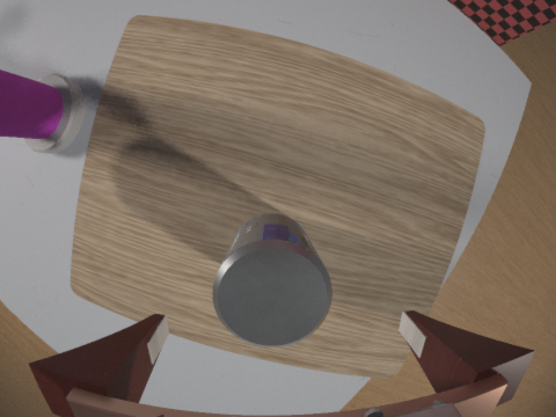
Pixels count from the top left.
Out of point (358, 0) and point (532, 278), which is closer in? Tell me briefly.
point (358, 0)
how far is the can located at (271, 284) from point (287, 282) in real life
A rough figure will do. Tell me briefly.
About 0.01 meters apart.
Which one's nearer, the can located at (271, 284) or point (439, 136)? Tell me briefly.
Closer: the can located at (271, 284)
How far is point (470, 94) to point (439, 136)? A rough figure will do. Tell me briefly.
About 0.07 meters apart.
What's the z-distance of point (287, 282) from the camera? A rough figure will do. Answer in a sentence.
I'd estimate 0.17 meters.
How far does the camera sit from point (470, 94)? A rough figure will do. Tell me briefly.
Depth: 0.26 meters.
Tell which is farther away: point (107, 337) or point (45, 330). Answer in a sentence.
Point (45, 330) is the farther one.
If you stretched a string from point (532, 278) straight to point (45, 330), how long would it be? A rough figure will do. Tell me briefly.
Just about 2.15 meters.
